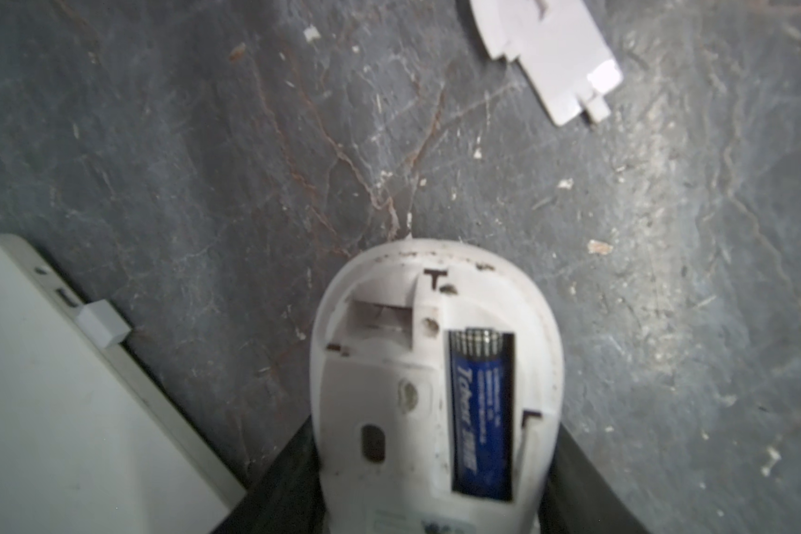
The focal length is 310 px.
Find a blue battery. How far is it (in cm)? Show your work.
Location: (481, 349)
Edges: (480, 328), (480, 496)
Size in pixels = 496 - 328 = 168 px
Actual size ≈ 3.8 cm
Depth = focal length × actual size / size in pixels = 310 × 3.8 / 168 = 7.0 cm
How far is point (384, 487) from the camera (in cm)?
7.4
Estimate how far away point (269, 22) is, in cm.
9.1
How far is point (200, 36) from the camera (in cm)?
9.5
